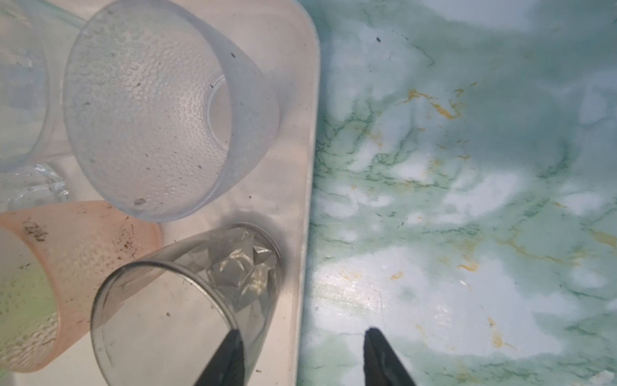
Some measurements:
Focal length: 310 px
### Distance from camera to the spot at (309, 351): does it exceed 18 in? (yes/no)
No

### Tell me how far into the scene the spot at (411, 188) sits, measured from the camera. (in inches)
About 6.7 in

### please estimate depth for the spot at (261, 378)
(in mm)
About 216 mm

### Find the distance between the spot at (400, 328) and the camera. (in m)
About 0.188 m

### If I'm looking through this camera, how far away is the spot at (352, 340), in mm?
About 197 mm

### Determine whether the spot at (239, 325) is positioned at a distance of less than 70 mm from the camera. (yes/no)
No

